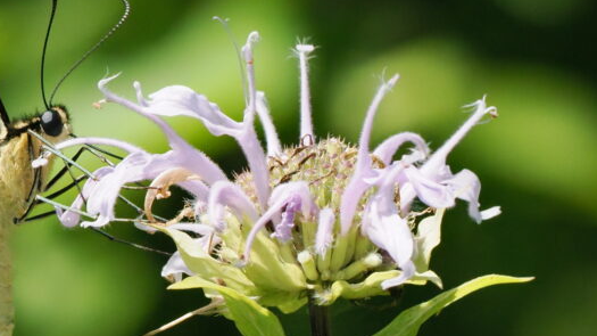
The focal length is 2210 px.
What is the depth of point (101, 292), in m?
0.393
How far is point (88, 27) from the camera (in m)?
0.370
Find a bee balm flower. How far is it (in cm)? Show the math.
Location: (282, 198)
Opposite edges: (86, 178), (491, 216)
Apparent span = sqrt((491 - 86)**2 + (216 - 178)**2) = 407 px
Physical span ~ 4.7 cm
Distance = focal length * physical span / apparent span = 2210 * 4.7 / 407 = 25.5 cm
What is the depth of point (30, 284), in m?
0.401
